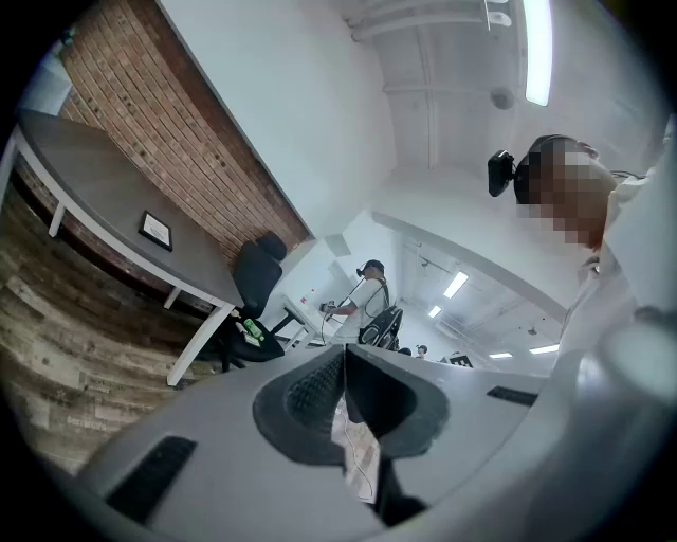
Which one's nearer, point (404, 285) or point (387, 223)?
point (387, 223)
Please report the distance between the lens and point (314, 219). Answer in centimeters. Just the number.
160
Between point (273, 355) and point (475, 288), which is further from where the shot was taken?
point (475, 288)
